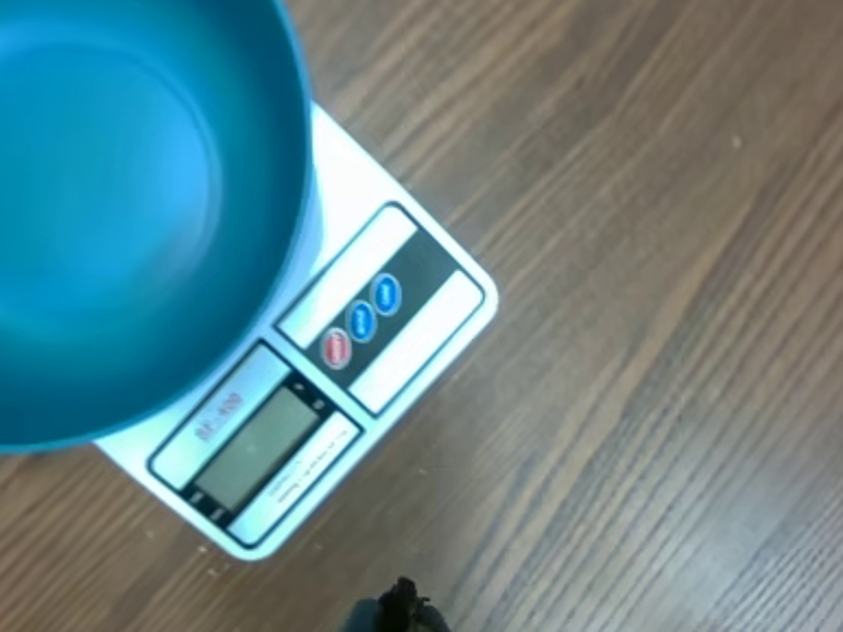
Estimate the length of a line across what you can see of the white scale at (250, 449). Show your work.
Physical size ≈ 15.1 cm
Opposite edges: (154, 494), (414, 201)
Size in the image = √((414 − 154)² + (494 − 201)²) = 392 px
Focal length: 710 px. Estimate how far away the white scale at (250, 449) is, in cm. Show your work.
Depth = focal length × physical size / size in the image = 710 × 15.1 / 392 = 27.3 cm
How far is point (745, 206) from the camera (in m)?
0.30
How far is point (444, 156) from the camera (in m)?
0.29
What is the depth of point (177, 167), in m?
0.25
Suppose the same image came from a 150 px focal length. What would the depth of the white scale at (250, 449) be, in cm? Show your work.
Depth = focal length × physical size / size in the image = 150 × 15.1 / 392 = 5.8 cm
